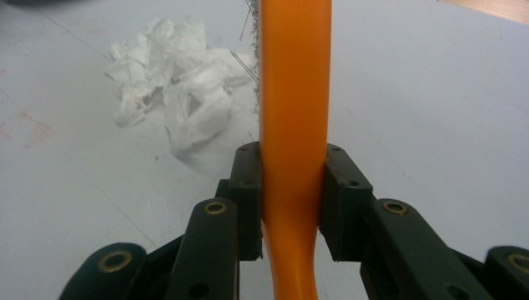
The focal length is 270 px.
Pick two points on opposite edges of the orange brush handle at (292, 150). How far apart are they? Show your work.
True size ≈ 2.1 cm
Edges: (261, 150), (325, 150)
Size in pixels = 325 - 261 = 64 px
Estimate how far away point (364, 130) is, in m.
0.219
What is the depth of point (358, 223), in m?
0.076
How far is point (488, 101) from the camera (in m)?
0.229
